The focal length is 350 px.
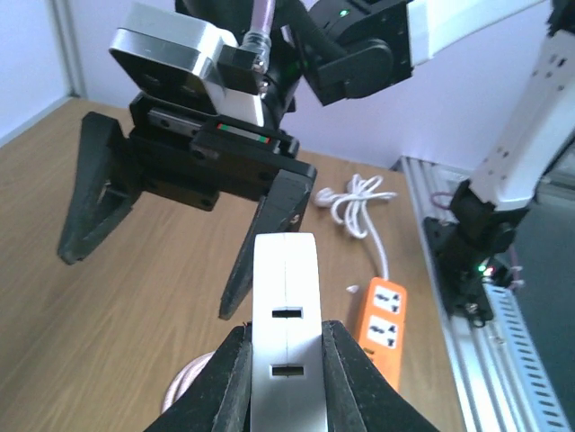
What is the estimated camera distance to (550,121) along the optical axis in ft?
1.182

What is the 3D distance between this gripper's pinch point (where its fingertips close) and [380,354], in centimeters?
33.1

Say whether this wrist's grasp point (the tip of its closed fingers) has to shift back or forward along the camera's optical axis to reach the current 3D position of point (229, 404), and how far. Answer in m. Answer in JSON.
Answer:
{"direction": "back", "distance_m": 0.035}

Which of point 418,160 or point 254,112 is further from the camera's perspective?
point 418,160

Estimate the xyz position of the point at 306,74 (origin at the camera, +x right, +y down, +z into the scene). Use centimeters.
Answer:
(1.5, -10.7, 25.9)

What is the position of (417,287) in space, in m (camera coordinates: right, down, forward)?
(0.192, 0.099, 0.514)

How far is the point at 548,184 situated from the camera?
0.838 metres

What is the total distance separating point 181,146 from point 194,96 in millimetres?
58

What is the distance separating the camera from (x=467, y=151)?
769 millimetres

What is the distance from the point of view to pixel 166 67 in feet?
0.464

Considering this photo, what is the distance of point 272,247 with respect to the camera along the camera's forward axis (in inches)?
3.68

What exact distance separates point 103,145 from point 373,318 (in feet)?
1.135

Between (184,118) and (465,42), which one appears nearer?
(184,118)

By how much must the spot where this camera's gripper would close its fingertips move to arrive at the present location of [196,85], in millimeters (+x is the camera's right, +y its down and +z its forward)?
(-39, -91, 55)

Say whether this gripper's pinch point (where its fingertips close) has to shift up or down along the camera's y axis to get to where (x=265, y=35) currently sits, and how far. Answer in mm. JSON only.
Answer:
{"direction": "up", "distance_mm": 116}

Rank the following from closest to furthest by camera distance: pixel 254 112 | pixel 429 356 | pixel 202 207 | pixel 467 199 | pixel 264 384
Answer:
pixel 264 384 → pixel 254 112 → pixel 202 207 → pixel 429 356 → pixel 467 199

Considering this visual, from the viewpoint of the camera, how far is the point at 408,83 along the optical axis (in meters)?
0.681

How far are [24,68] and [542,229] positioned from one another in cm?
100.3

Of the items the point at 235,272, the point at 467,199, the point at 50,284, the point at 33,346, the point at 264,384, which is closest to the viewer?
the point at 264,384

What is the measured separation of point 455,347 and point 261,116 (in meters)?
0.405

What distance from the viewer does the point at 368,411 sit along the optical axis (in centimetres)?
5.3

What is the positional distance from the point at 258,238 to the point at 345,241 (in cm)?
47.1

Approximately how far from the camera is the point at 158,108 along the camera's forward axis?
0.209 meters

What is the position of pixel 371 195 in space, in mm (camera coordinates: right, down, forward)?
(147, -41, 610)

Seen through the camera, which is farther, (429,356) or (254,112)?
(429,356)

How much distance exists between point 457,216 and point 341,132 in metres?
0.343

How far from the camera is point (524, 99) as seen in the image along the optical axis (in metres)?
0.378
